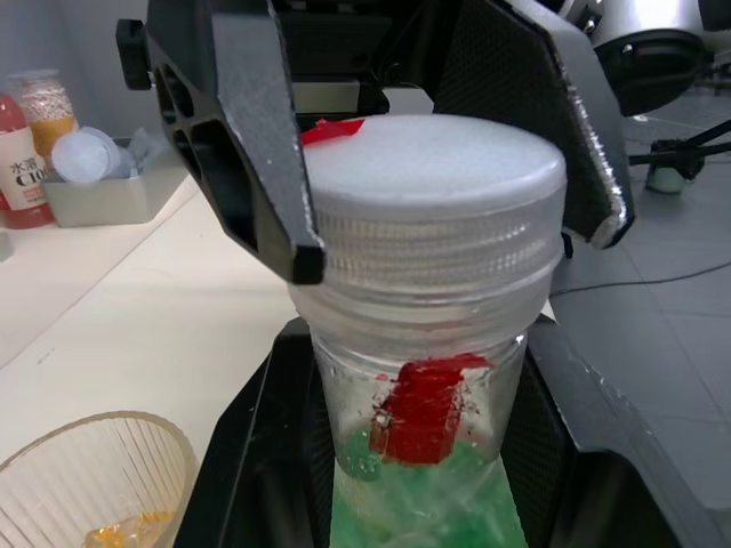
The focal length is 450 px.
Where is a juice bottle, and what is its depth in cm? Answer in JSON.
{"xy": [24, 170], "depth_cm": 46.8}
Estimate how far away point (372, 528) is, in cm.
7.6
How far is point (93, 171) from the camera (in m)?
0.46
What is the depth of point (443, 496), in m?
0.07
